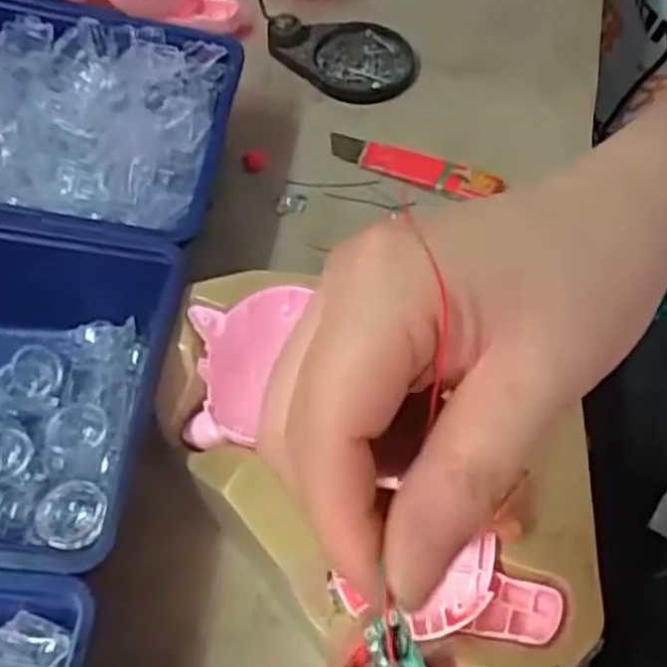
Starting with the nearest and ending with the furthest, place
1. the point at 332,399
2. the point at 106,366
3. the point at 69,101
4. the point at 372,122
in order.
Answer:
the point at 332,399 → the point at 106,366 → the point at 69,101 → the point at 372,122

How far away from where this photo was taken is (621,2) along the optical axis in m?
0.80

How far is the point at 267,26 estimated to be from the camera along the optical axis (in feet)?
1.57

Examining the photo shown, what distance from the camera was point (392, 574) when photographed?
0.14 metres

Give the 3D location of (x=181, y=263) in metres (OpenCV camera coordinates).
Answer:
(-0.066, -0.032, 0.338)

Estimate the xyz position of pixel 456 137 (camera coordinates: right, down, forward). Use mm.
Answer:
(79, -125, 462)

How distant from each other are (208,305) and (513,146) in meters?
0.24

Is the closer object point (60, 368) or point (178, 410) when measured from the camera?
point (178, 410)

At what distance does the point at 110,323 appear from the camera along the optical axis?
0.37m

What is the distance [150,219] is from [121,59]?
3.80 inches

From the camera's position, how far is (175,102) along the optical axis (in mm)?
395

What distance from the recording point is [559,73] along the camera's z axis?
484 mm

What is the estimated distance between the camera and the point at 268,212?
1.379 ft

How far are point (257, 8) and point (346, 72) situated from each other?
0.08 m

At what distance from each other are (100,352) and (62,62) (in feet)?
0.54

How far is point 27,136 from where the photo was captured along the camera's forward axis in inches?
14.78

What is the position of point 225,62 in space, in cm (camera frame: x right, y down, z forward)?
(-5.8, -14.9, 40.8)

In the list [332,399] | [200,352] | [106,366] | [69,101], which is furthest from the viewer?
[69,101]

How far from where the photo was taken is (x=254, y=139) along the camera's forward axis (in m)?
0.44

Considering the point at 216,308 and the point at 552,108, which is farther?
the point at 552,108

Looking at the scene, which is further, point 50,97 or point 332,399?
point 50,97

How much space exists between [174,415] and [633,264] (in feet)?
0.72

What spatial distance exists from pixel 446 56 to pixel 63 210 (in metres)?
0.27
